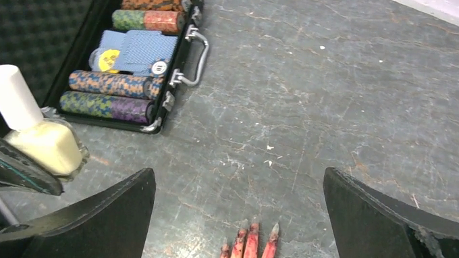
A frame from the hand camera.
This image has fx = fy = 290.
- Left or right: which way must the jaws travel to line up with the small white bottle at (42, 138)? Tell me briefly.
- Should be left.
- Test item: indicate whether the white cap at (3, 78) is located left or right of the gripper. Tell me briefly.
- left
- How far should the end effector advance along its axis to be level with the small white bottle at (42, 138)? Tell me briefly.
- About 1.8 cm along the axis.
